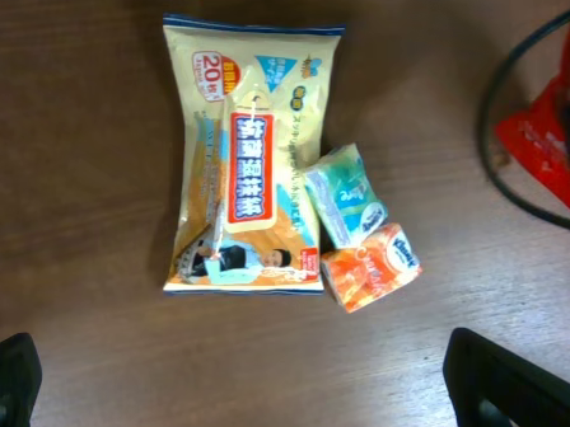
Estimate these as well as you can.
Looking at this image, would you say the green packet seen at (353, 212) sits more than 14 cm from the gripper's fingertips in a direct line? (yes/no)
yes
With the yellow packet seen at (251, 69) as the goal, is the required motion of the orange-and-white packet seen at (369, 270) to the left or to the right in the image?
left
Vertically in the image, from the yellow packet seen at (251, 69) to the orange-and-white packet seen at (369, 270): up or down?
down
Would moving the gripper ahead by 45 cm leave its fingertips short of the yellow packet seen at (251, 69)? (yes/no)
no
